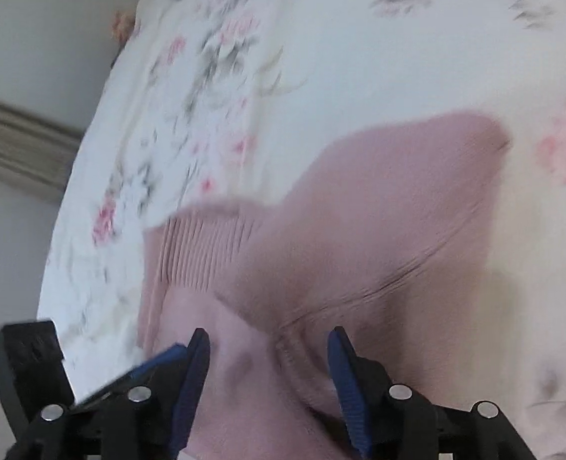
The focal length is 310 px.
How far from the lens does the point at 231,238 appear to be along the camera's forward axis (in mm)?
306

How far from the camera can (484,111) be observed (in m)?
0.184

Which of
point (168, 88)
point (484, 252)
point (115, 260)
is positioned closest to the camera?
point (484, 252)

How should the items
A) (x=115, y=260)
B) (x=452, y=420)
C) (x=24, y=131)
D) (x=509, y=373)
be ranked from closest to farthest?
(x=452, y=420) < (x=509, y=373) < (x=115, y=260) < (x=24, y=131)

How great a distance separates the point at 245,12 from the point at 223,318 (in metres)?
0.518

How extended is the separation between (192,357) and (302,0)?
493 millimetres

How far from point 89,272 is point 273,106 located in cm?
45.2

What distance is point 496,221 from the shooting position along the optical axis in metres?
0.163

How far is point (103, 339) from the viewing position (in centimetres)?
40.9

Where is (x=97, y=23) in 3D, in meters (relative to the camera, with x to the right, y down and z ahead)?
(-0.999, -1.183, 1.180)

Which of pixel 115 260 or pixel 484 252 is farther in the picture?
pixel 115 260

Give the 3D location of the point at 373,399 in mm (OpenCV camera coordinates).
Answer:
(25, 46, 72)

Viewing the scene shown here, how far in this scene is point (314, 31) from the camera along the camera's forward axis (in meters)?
0.343

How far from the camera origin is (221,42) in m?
0.472

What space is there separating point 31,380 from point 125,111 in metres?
0.659

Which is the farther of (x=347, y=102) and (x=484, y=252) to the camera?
(x=347, y=102)

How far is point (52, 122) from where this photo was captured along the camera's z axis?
3.370 feet

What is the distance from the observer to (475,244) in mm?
164

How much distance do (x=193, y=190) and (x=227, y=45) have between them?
285mm

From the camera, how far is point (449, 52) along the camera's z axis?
215 millimetres

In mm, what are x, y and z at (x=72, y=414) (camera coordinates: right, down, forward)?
(-58, 49, 57)

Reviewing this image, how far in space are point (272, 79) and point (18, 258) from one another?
128.9 cm

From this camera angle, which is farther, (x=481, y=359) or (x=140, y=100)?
(x=140, y=100)
